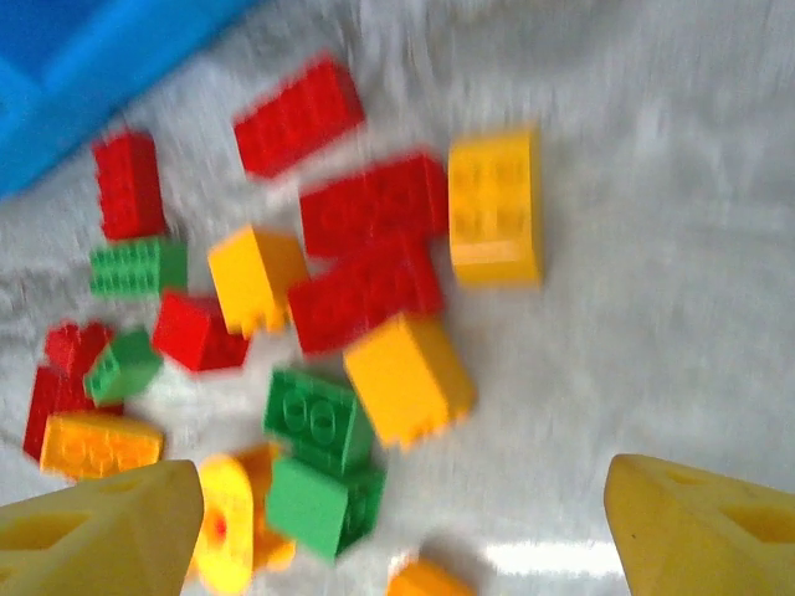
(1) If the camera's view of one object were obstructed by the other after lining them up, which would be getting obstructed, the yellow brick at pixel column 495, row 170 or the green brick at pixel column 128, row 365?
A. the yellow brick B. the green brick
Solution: B.
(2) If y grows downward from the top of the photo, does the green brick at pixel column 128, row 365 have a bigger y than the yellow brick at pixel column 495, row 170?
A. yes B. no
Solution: A.
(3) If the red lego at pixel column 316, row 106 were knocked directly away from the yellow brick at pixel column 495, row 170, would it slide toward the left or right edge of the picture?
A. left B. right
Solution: A.
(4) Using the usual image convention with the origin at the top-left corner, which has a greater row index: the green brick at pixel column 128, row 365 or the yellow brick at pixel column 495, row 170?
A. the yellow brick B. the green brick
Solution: B.
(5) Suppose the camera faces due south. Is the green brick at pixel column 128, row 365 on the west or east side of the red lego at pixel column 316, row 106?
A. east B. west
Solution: A.
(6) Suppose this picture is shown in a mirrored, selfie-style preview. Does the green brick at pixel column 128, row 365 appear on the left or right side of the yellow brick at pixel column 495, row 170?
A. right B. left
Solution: A.
